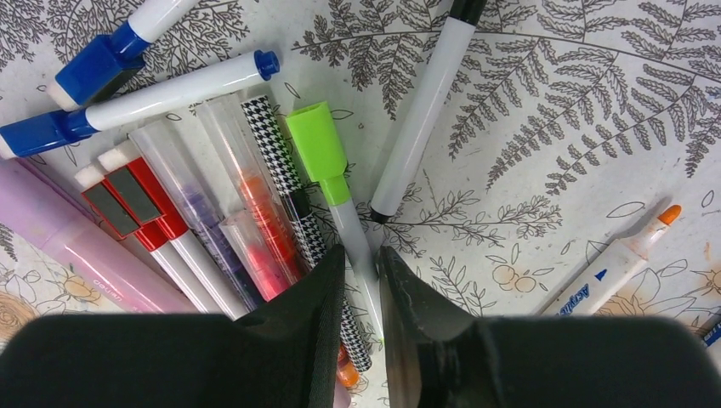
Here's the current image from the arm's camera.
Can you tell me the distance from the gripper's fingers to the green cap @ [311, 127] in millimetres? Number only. 56
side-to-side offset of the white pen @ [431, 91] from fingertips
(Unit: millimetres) 22 right
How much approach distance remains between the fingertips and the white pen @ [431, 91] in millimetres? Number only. 21
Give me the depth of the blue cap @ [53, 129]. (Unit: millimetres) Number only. 129
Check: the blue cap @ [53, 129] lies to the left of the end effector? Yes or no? yes
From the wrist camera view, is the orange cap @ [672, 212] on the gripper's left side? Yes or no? no
